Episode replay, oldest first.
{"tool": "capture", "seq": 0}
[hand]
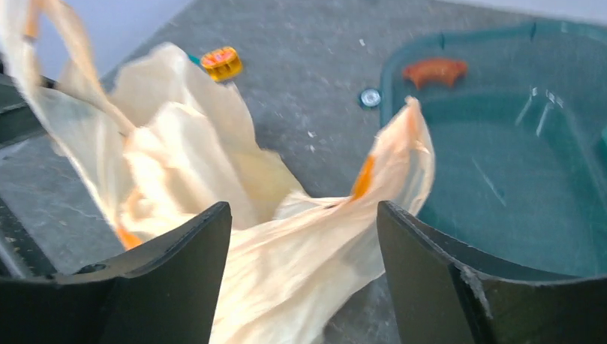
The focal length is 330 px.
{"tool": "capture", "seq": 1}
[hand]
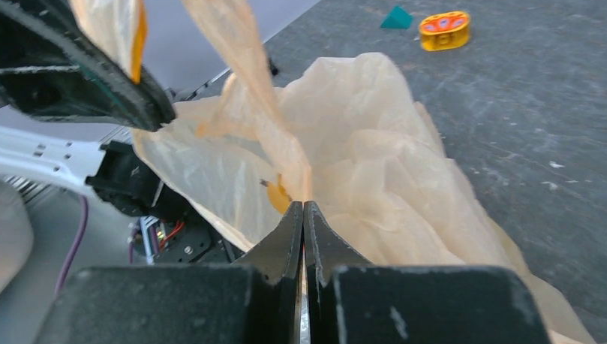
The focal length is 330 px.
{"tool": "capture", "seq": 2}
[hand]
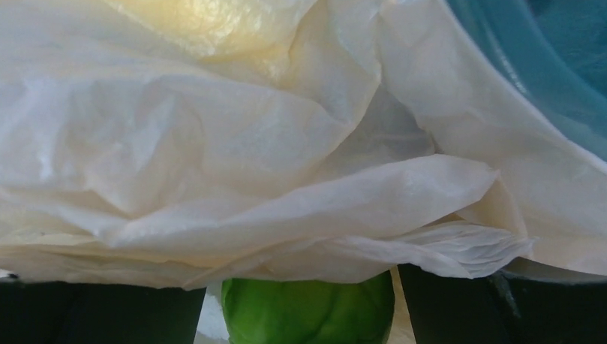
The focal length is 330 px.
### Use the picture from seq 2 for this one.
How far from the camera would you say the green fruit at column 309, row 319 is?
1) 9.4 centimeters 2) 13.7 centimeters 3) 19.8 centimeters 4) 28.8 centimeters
1) 9.4 centimeters

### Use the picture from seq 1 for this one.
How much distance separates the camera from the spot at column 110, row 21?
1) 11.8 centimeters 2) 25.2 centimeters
1) 11.8 centimeters

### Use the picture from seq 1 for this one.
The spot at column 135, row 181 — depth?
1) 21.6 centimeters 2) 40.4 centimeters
2) 40.4 centimeters

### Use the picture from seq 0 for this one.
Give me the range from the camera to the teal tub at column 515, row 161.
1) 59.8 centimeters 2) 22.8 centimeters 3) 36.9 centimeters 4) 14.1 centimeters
3) 36.9 centimeters

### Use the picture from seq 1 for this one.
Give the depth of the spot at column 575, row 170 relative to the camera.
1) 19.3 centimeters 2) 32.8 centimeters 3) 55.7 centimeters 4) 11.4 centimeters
2) 32.8 centimeters

